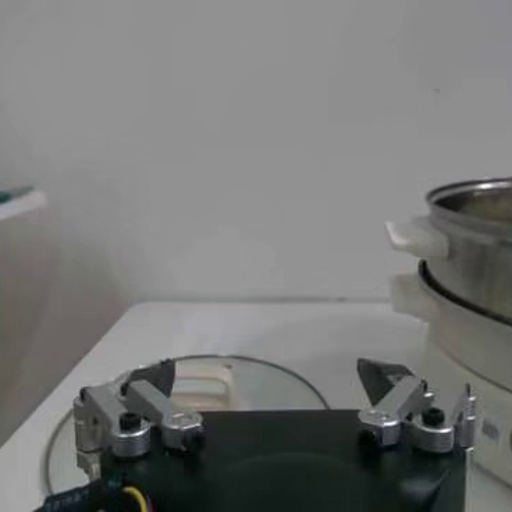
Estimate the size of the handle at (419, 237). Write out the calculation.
Actual span ≈ 4.6 cm
Edges: (388, 237), (445, 237)
Apparent span = 445 - 388 = 57 px
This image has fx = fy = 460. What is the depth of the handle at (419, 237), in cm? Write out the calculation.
Depth = focal length × actual span / apparent span = 460 × 4.6 / 57 = 37.1 cm
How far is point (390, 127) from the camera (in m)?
0.669
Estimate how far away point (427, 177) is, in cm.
68.4
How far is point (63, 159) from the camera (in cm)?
75.4
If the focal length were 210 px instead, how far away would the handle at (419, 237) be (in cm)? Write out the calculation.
Depth = focal length × actual span / apparent span = 210 × 4.6 / 57 = 16.9 cm
